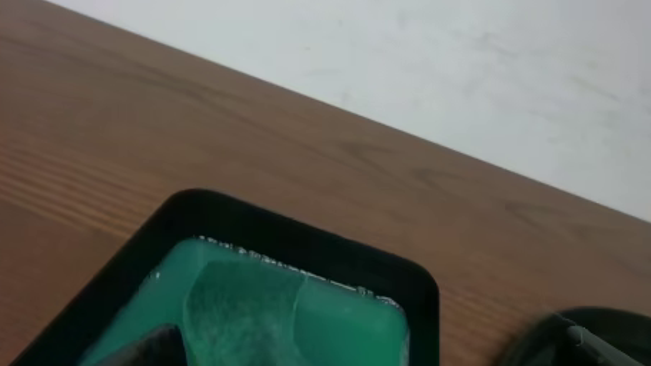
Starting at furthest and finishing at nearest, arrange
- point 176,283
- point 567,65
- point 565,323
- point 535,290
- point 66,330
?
point 567,65 > point 535,290 > point 565,323 > point 176,283 > point 66,330

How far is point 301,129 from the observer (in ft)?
1.723

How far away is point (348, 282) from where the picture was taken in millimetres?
330

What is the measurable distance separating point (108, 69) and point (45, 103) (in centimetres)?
10.1

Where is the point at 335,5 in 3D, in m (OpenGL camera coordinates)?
(0.012, 0.203, -0.533)

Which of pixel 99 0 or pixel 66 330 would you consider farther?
pixel 99 0

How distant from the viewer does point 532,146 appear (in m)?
0.566

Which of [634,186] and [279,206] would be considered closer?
[279,206]

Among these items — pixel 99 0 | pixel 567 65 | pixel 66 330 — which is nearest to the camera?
pixel 66 330

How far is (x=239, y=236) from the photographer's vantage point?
1.076 feet

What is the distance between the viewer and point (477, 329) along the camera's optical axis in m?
0.340

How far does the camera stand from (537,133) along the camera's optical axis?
0.558m

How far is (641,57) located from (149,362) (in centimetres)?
59.1

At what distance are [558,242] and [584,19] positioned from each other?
24.8 centimetres

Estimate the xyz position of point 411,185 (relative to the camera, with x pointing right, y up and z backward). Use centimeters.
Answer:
(9.2, -0.2, -49.0)

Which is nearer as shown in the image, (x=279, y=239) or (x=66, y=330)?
(x=66, y=330)

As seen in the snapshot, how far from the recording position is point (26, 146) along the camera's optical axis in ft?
1.235

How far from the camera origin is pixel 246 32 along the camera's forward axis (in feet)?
1.877

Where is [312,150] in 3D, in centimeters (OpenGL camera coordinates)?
(-1.2, 3.4, -49.3)

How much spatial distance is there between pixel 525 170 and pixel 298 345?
0.426 m

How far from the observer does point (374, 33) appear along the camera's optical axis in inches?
21.22

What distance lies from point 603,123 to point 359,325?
1.392 ft

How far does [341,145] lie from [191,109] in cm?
16.1
